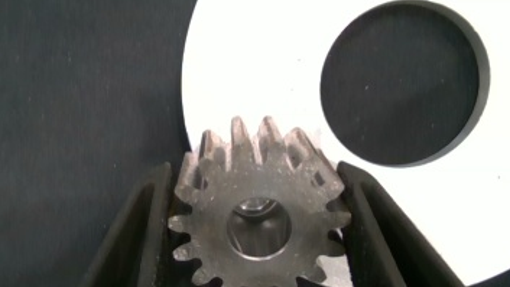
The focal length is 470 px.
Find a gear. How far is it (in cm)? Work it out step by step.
Pixel: (257, 186)
Endpoints: (178, 196), (341, 226)
Apparent size = √((341 - 178)² + (226 - 196)²) = 166 px
True size ≈ 3.7 cm
Distance = focal length × true size / apparent size = 470 × 3.7 / 166 = 10.5 cm
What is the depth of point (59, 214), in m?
0.172
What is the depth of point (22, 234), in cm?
17.5
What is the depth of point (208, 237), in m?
0.107
